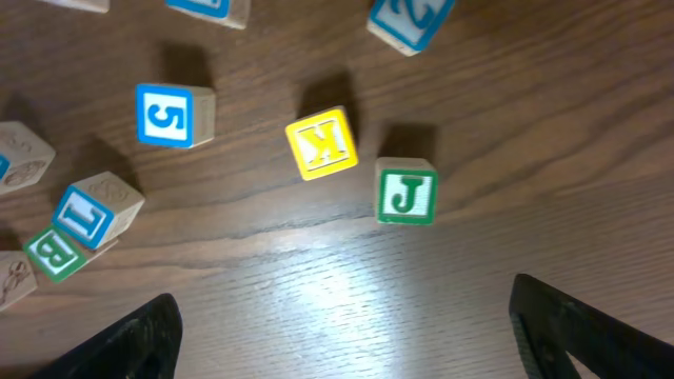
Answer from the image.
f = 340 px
<question>Tell me how far into the scene point <387, 275> sits, measured from the camera.</question>
<answer>Estimated at 0.227m.</answer>
<question>Tell me how far into the scene point <587, 227> sits, measured from the camera.</question>
<answer>Estimated at 0.209m.</answer>
<question>Tell me how far into the scene point <46, 126> sits, measured from the camera.</question>
<answer>Estimated at 0.212m.</answer>
<question>Tell me how far into the scene point <608, 131> sits, measured from the camera.</question>
<answer>Estimated at 0.192m.</answer>
